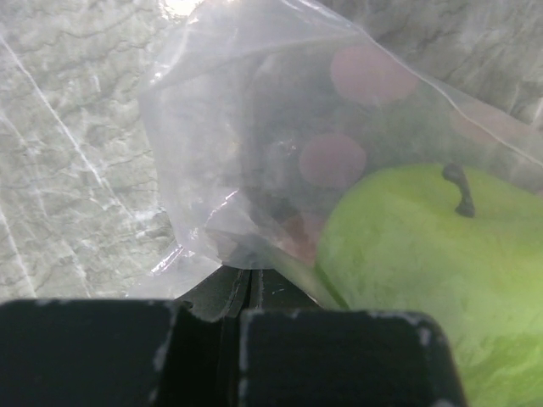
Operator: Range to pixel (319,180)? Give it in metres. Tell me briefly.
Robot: 0.135 m, roughly.
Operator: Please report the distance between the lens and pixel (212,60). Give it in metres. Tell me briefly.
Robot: The depth is 0.117 m.
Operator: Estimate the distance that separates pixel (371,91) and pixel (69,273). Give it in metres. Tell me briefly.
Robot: Looks like 0.187 m.
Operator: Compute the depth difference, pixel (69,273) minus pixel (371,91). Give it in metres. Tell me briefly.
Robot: Pixel (69,273) sits 0.072 m further back.
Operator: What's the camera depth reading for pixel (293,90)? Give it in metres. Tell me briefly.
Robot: Maybe 0.121 m.
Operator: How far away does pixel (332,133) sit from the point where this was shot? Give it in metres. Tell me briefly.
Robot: 0.126 m.
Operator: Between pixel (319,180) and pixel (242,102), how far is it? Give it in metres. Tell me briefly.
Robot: 0.043 m or so.
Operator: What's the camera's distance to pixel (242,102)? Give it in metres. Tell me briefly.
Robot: About 0.124 m from the camera.
